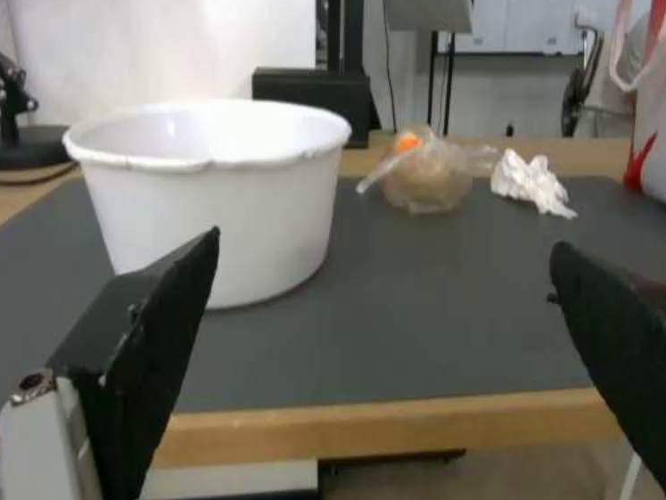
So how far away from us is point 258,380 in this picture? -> Looks like 27.2cm.
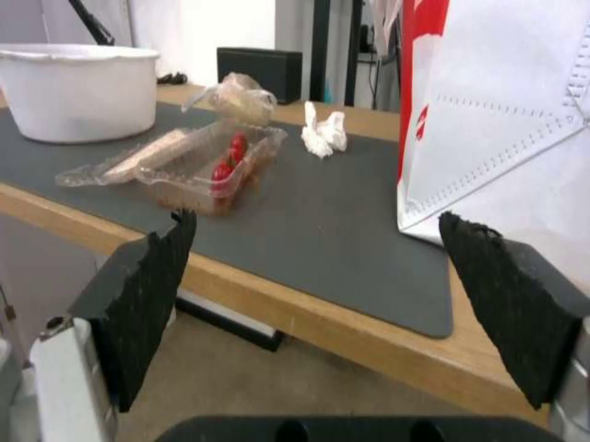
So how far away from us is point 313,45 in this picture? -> Looks like 93.1cm.
